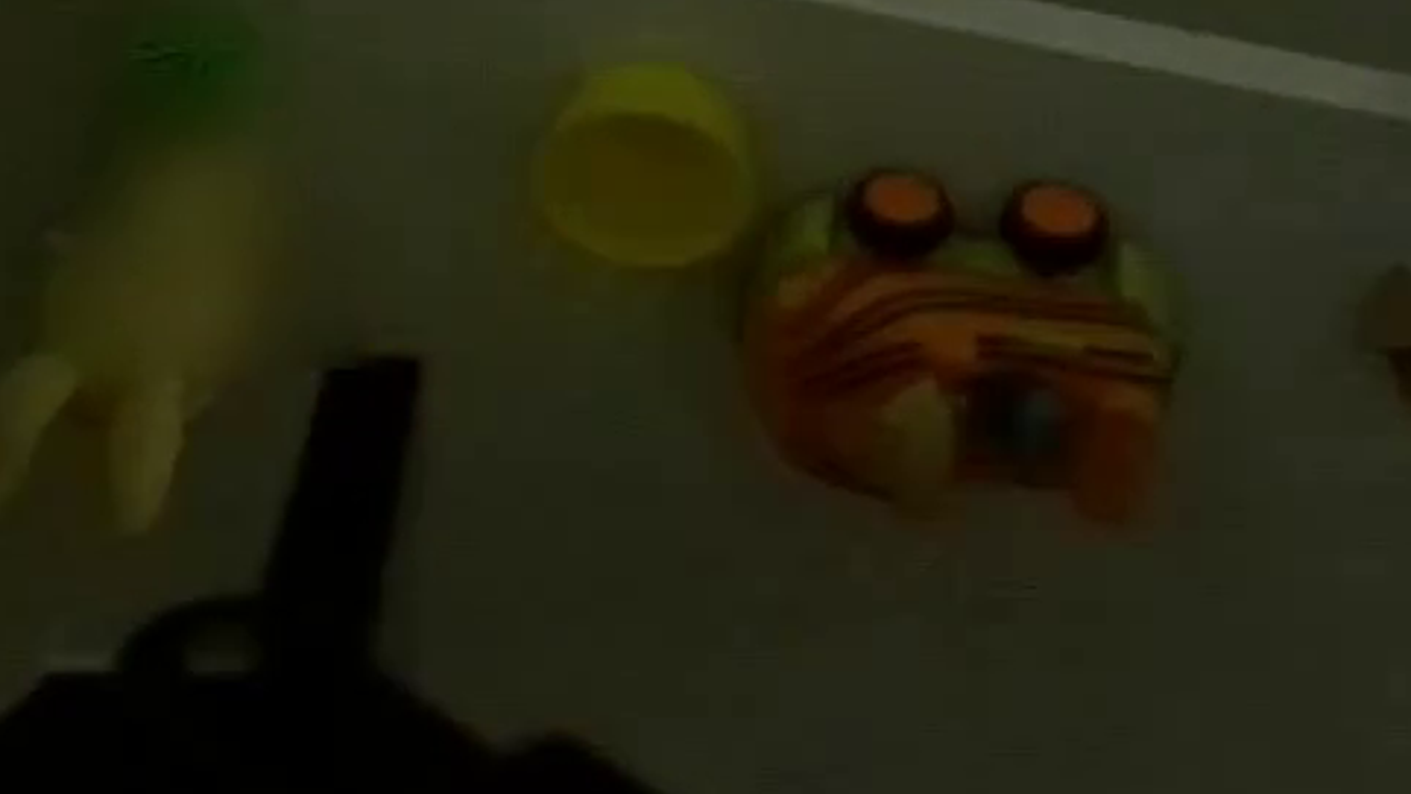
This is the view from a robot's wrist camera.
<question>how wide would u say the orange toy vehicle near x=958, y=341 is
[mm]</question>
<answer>78 mm or so.</answer>
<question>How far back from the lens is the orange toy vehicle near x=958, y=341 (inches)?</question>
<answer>The depth is 23 in.</answer>
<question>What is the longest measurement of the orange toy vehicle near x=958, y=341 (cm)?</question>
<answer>About 12 cm.</answer>
